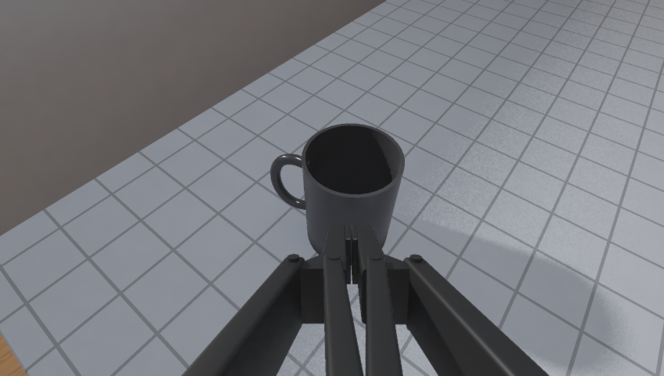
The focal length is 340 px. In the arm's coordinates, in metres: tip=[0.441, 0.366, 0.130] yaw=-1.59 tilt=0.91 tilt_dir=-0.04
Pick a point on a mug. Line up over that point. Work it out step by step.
Mug: pixel (345, 171)
Spot straight below the gripper: (340, 335)
Gap right in the image ≈ 0.004 m
Gap up in the image ≈ 0.146 m
Image right, in the arm's axes = (cos(yaw), sin(yaw)) = (cos(-1.59), sin(-1.59)) = (-0.019, -1.000)
Image up, in the arm's axes = (-sin(yaw), cos(yaw)) = (1.000, -0.019)
Move = gap right * image right + gap up * image up = 0.004 * (-0.019, -1.000) + 0.146 * (1.000, -0.019) = (0.146, -0.007) m
Goal = tip + move = (0.441, 0.366) + (0.146, -0.007) = (0.587, 0.359) m
Distance to move = sqrt(0.146^2 + (-0.007)^2) = 0.146 m
Lined up before moving (within 0.02 m)? 0.146 >= 0.02, so no
